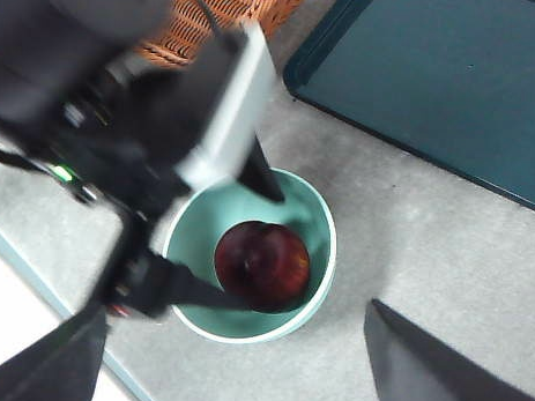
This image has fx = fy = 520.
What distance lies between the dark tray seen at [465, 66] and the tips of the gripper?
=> 34.1 centimeters
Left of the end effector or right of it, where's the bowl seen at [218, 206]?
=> Left
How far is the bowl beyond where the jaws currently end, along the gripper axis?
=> 23.9 centimeters
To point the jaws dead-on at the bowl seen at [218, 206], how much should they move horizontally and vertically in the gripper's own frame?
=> Left 1.2 centimeters, down 7.1 centimeters
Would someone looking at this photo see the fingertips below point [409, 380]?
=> No
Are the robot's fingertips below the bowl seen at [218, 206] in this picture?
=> Yes
